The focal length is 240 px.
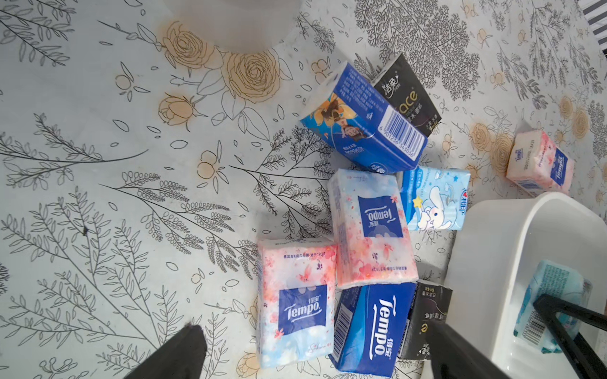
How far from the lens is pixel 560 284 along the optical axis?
21.0 cm

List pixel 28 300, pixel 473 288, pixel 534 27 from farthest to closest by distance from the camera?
pixel 534 27 > pixel 473 288 > pixel 28 300

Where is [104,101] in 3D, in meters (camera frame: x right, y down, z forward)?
(-0.114, -0.047, 0.143)

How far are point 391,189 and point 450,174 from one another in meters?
0.059

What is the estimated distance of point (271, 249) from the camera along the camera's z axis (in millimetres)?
151

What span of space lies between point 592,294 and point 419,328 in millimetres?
208

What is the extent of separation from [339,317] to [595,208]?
442 millimetres

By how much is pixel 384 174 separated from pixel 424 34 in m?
0.138

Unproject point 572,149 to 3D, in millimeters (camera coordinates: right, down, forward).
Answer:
(367, -51, 318)

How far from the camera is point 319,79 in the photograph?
18.9 centimetres

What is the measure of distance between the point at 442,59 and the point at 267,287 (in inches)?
9.80

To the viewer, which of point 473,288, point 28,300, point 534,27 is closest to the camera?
point 28,300

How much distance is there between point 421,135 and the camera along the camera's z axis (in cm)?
16.1

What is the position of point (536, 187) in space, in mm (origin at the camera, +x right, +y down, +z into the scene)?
(260, -2, 261)

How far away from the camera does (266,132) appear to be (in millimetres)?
175

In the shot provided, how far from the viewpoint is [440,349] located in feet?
0.268

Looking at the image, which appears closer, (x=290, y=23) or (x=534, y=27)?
(x=290, y=23)

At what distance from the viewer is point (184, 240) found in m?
0.158

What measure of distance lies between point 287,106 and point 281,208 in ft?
0.235

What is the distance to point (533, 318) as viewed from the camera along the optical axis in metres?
0.219

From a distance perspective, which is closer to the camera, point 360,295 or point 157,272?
point 157,272

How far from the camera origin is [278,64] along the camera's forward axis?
17.7 cm

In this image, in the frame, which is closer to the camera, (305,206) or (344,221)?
(344,221)
